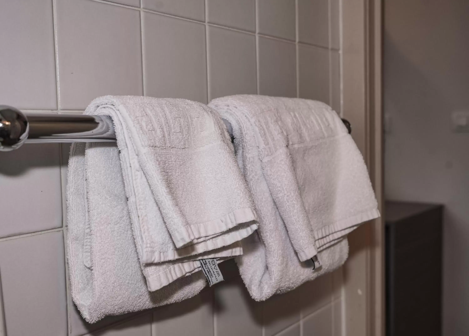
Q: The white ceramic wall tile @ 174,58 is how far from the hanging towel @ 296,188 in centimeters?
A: 29 cm
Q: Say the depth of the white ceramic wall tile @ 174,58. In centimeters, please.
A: 104 cm
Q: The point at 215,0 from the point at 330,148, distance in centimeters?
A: 32 cm
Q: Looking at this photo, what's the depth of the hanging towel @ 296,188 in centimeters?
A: 97 cm
